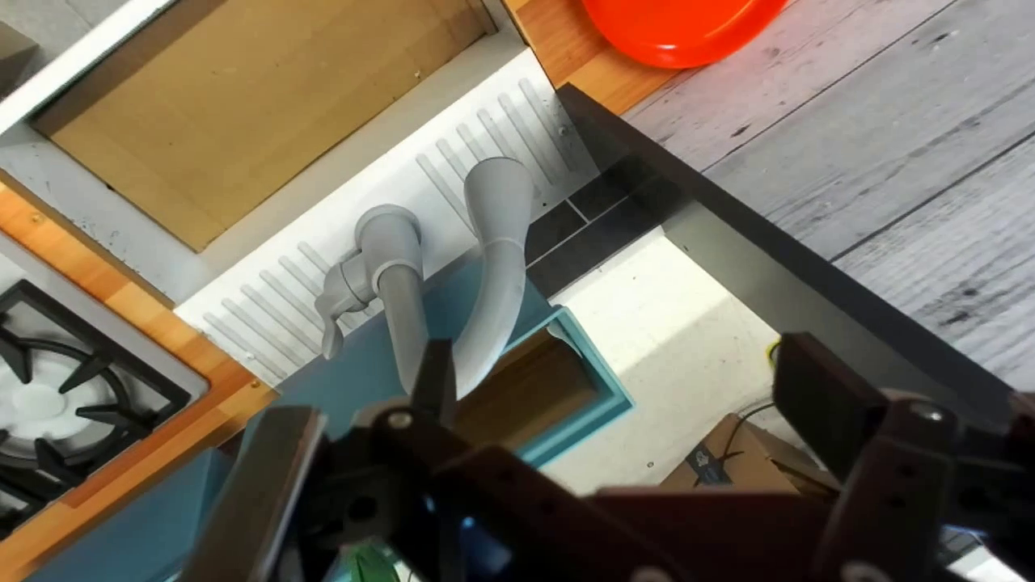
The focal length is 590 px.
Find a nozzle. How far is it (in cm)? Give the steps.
Location: (503, 270)
Endpoints: (484, 377), (502, 159)
Apparent size = sqrt((502 - 484)**2 + (377 - 159)**2) = 219 px
True size ~ 10.7 cm
Distance = focal length * true size / apparent size = 590 * 10.7 / 219 = 28.8 cm
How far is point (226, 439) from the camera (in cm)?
49.9
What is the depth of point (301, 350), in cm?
47.5
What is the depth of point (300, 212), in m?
0.436
